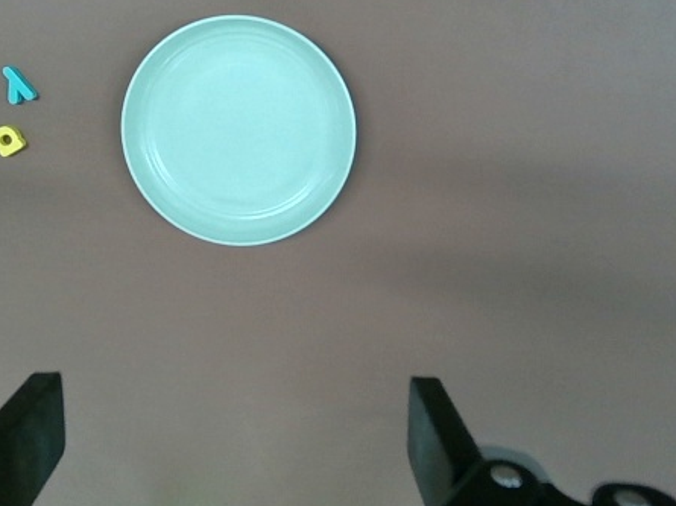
Query: To aim at the blue plate at column 240, row 131, where should the TCP go, across and up or down?
[a] 2 cm left; 6 cm down
[b] 2 cm left; 6 cm up
[c] 2 cm right; 6 cm up
[d] 2 cm right; 6 cm down
Result: b
